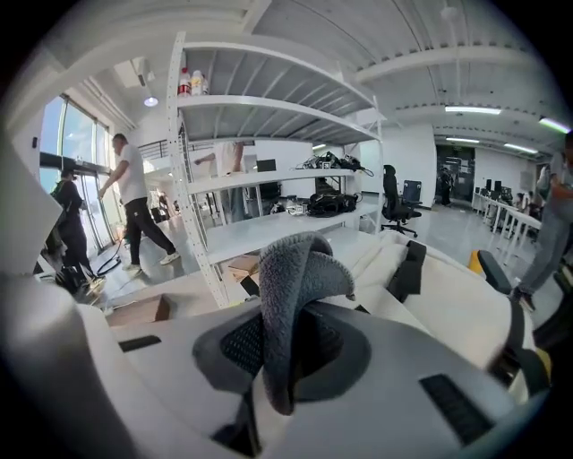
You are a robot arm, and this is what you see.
Please tell me the depth of the shelves at <260, 114> as seen from the camera. (in cm) 70 centimeters
Please tell me the depth of pixel <246, 131> as seen from the camera. (in cm) 97 centimeters
Please tell me the depth of the cloth at <292, 269> as seen from the camera. (in cm) 8 centimeters
Please tell me the depth of pixel <277, 294> as seen from the camera. (in cm) 7 centimeters
Please tell me the depth of pixel <200, 275> as seen from the camera. (in cm) 120 centimeters
Please tell me the depth of pixel <398, 176> as seen from the camera. (in cm) 364 centimeters
Tell me the distance from the viewpoint to pixel <408, 210>. (in cm) 162 centimeters
Find the depth of pixel <253, 290>. (in cm) 25 centimeters
